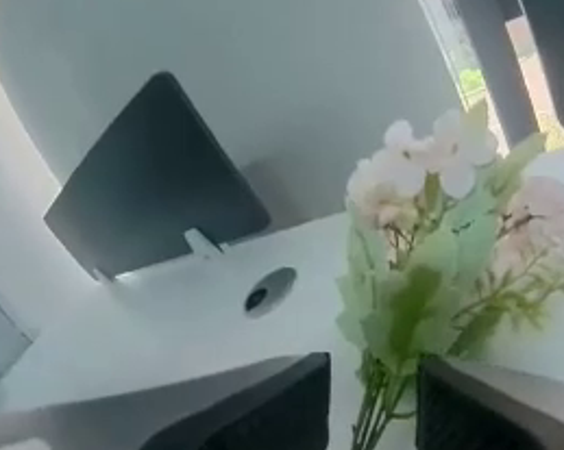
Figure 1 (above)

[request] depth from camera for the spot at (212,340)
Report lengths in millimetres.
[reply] Its depth is about 339 mm.
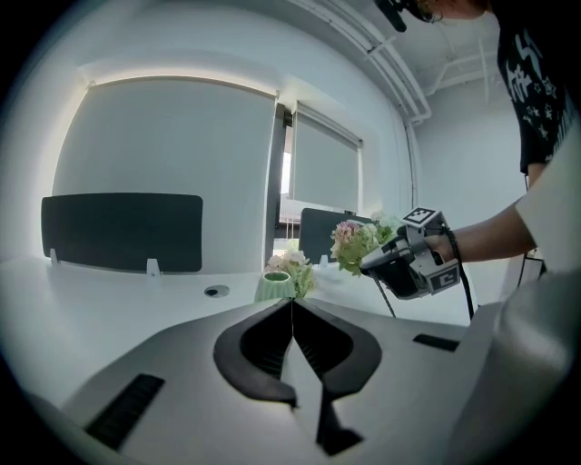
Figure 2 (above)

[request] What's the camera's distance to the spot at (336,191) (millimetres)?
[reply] Approximately 935 mm.
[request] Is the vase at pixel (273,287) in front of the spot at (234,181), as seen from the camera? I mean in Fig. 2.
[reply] yes
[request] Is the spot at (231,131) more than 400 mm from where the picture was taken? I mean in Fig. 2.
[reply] yes
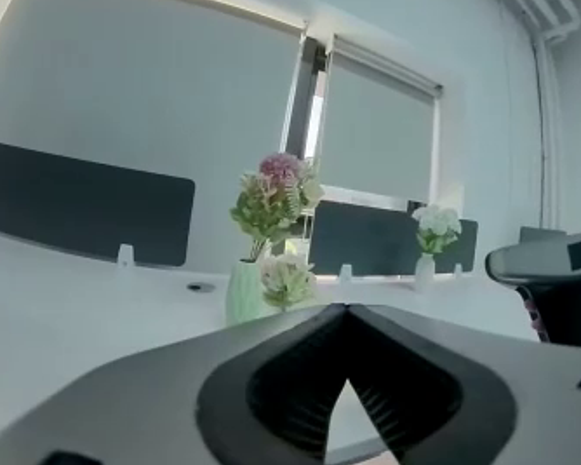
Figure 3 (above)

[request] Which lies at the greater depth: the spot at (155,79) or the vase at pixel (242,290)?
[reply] Farther: the spot at (155,79)
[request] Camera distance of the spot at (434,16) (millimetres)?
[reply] That's 905 mm.
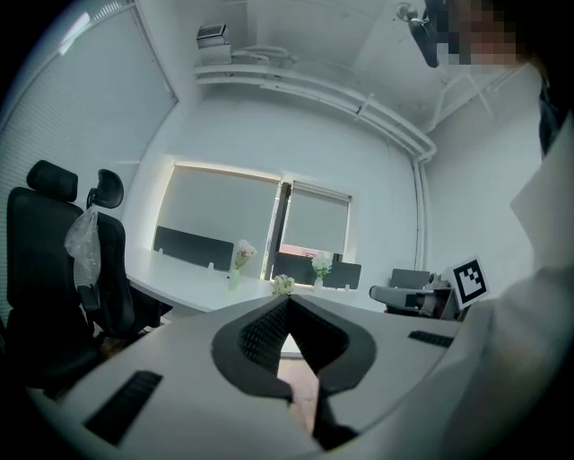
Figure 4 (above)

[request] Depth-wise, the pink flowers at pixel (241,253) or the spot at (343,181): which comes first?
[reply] Closer: the pink flowers at pixel (241,253)
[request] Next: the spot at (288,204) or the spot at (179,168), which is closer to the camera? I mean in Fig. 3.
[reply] Closer: the spot at (288,204)
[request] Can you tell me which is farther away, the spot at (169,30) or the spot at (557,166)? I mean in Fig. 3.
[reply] The spot at (557,166), by depth.
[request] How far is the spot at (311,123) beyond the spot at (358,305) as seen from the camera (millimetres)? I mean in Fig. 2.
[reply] Just about 493 mm.
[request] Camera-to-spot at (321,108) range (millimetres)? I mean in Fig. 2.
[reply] Maybe 742 mm.
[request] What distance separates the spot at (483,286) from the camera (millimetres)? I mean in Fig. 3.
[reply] Looks like 822 mm.
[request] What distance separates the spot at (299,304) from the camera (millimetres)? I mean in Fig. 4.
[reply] About 91 mm from the camera.
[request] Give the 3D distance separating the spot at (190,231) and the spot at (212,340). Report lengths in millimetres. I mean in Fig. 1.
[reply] Roughly 233 mm.
